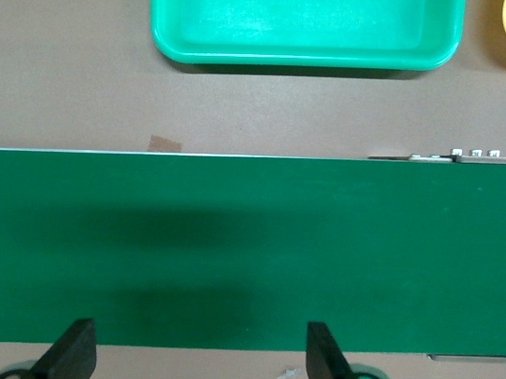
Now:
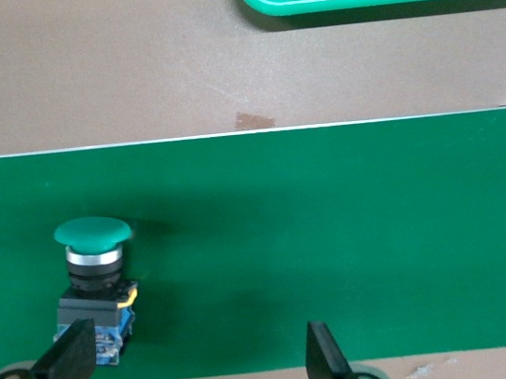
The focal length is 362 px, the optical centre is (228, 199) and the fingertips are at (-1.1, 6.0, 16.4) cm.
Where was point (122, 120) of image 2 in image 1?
[58, 130]
